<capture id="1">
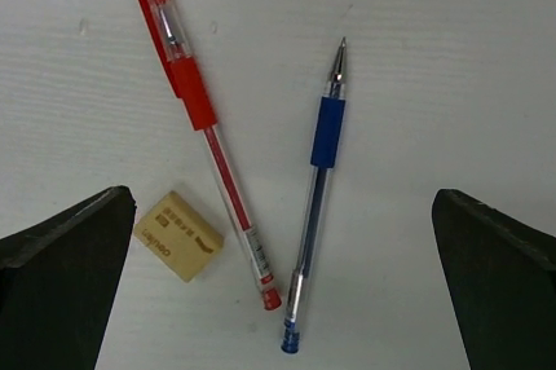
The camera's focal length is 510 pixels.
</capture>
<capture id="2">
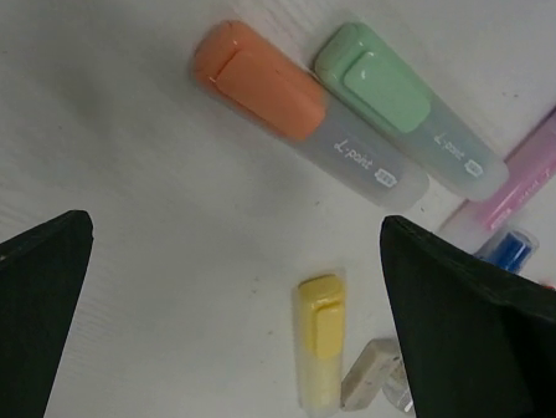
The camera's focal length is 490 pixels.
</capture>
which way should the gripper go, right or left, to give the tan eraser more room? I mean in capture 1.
Right.
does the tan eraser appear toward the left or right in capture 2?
Right.
